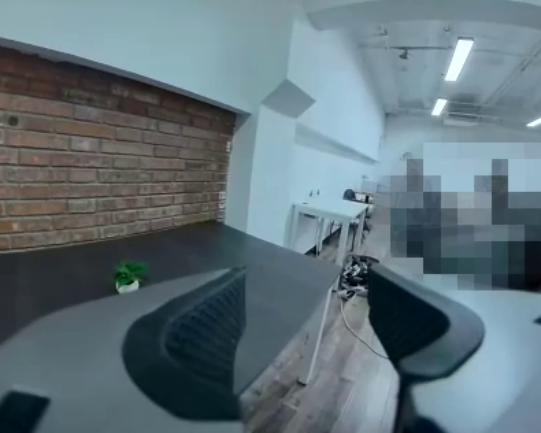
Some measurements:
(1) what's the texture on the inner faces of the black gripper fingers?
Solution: They have a ridged, grid-like texture.
(2) Work out which of the plant located at [128, 278] and pixel [245, 100] is closer to the camera.
Solution: the plant located at [128, 278]
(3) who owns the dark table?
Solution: Can't tell who owns it from the photo.
(4) how far away is pixel [243, 344] from the camera in this shot
Solution: roughly 18.7 inches
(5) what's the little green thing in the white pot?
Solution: It's a small potted plant, might be artificial.
